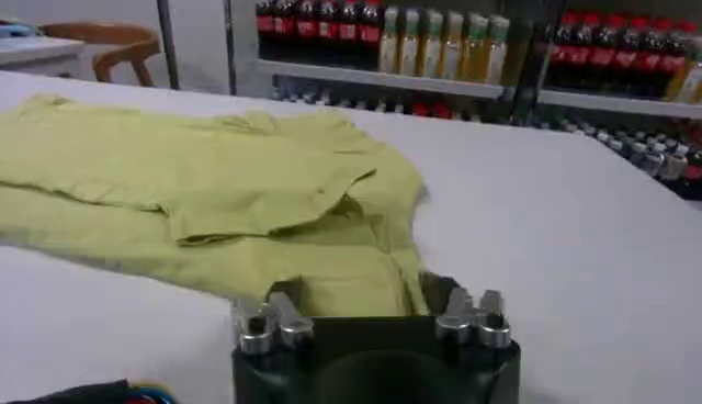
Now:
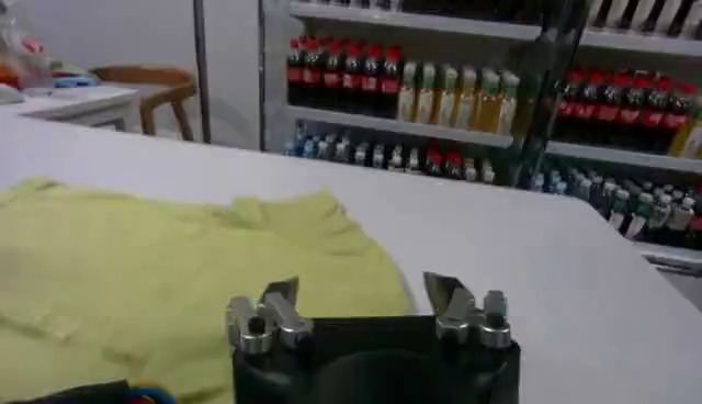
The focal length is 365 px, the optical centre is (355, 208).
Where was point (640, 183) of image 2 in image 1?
[632, 134]
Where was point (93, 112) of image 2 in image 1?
[31, 64]
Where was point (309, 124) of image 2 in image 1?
[285, 81]
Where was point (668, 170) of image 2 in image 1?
[663, 118]
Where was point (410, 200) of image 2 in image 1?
[396, 137]
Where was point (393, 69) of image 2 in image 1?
[373, 15]
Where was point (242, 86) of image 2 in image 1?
[212, 45]
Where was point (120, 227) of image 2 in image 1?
[34, 169]
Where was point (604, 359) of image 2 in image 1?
[642, 294]
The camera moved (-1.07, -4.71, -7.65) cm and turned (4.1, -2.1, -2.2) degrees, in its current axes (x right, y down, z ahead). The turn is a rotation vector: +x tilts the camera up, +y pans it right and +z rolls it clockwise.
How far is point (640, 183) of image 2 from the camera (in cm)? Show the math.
In image 1: (632, 134)
Lens distortion: small
Corrected for the turn = (632, 134) rotated by (-4.1, 2.1, 2.2) degrees = (653, 170)
Shift in x = 653 - 640 = 13 px
Pixels from centre = 653 - 355 = 298 px
Depth = (focal length · move right - pixels from centre · move ahead) / shift = (365 · (-1.07) - 298 · (-7.65)) / 13 = (-390.55 - (-2279.7)) / 13 = 1889.15 / 13 = 145.3 cm
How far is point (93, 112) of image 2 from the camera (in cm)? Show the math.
In image 1: (31, 64)
Lens distortion: small
Corrected for the turn = (31, 64) rotated by (-4.1, 2.1, 2.2) degrees = (67, 86)
Shift in x = 67 - 93 = -26 px
Pixels from centre = 67 - 355 = -288 px
Depth = (focal length · move right - pixels from centre · move ahead) / shift = (365 · (-1.07) - (-288) · (-7.65)) / (-26) = (-390.55 - 2203.2) / (-26) = -2593.75 / (-26) = 99.8 cm
